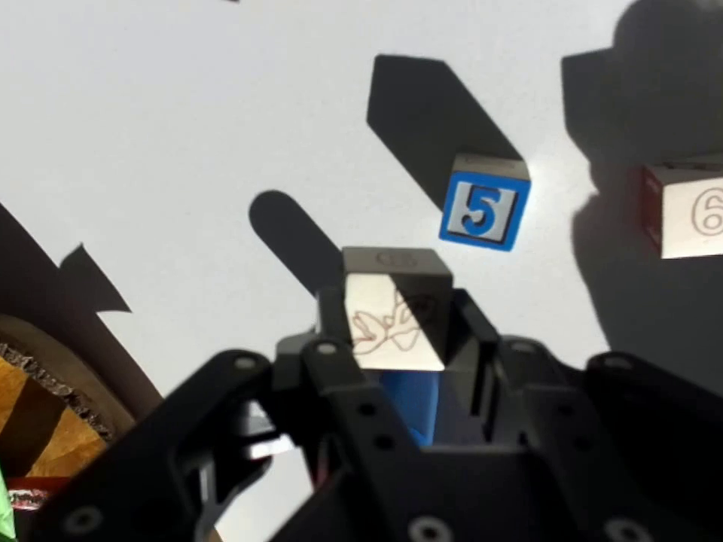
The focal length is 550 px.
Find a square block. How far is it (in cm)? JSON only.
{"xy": [489, 183], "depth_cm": 21.0}
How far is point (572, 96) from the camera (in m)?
0.216
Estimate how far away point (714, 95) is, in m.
0.202
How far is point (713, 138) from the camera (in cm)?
20.8
